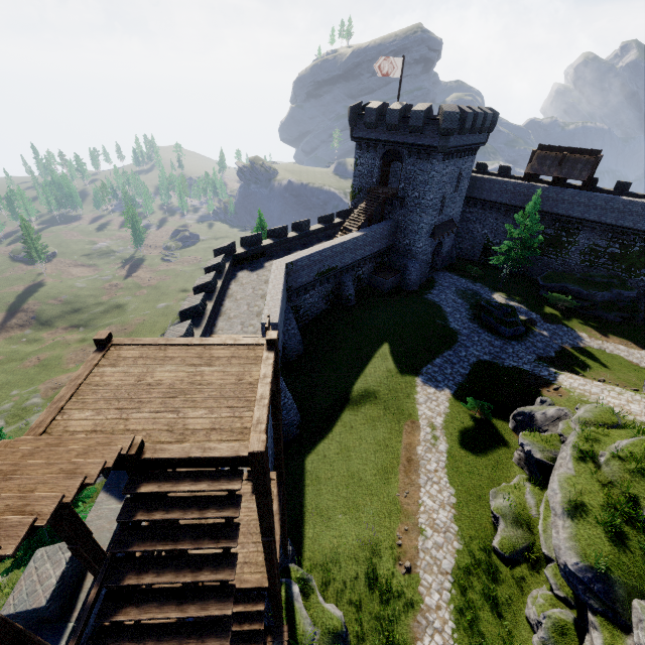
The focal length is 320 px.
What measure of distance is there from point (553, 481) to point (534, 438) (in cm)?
375

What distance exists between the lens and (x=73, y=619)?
25.0 ft

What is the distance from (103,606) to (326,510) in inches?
600

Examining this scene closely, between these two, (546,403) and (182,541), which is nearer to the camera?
(182,541)

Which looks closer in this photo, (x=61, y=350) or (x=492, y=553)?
(x=492, y=553)

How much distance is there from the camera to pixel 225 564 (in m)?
4.71

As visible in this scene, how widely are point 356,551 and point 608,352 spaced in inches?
1093

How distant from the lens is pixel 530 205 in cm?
3175

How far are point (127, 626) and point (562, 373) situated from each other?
2666 cm

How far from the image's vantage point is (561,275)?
1406 inches

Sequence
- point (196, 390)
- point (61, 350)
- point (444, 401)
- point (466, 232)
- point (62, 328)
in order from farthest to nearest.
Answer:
point (62, 328) > point (61, 350) > point (466, 232) > point (444, 401) > point (196, 390)

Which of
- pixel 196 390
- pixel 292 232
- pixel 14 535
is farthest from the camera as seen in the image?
pixel 292 232

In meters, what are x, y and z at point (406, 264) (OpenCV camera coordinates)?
(9.40, -6.47, 36.03)

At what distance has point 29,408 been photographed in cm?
4388

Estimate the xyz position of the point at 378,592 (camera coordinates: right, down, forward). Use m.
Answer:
(2.45, 11.80, 14.12)

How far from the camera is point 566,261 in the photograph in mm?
38188

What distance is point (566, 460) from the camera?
47.5ft

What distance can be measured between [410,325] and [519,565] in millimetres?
19102

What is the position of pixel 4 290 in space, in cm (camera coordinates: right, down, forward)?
(-7382, -737, 7488)

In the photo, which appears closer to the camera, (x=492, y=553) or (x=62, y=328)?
(x=492, y=553)

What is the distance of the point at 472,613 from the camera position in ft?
42.8

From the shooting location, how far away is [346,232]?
31953mm

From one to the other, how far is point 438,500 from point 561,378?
1265cm
